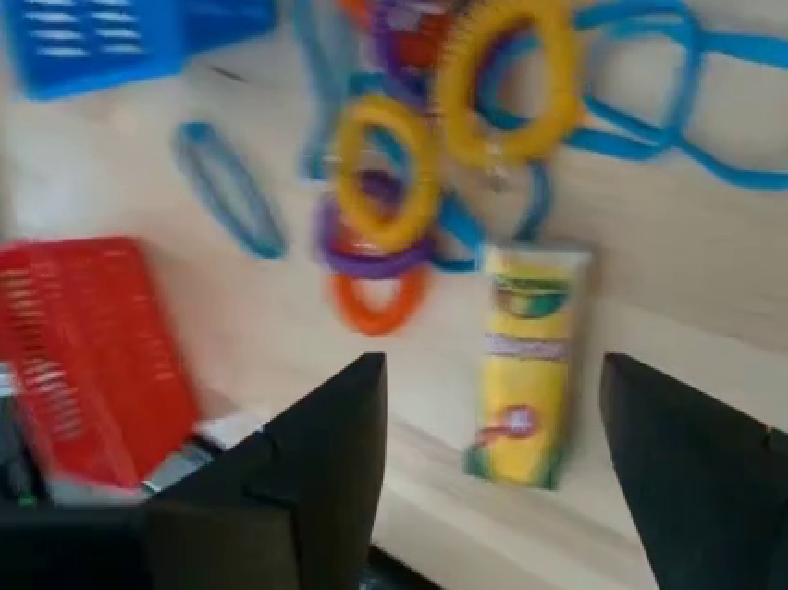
L/R offset from the jaws to the yellow coil at column 528, row 0 = Right: 1.3 cm
shift to point the fingers at the blue basket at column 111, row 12 = Left: 16.1 cm, then up: 7.3 cm
the yellow coil at column 528, row 0 camera depth = 17.0 cm
Up or down in image to aim the jaws at the yellow coil at column 528, row 0 = Up
approach-axis distance from fingertips to the blue basket = 19.8 cm
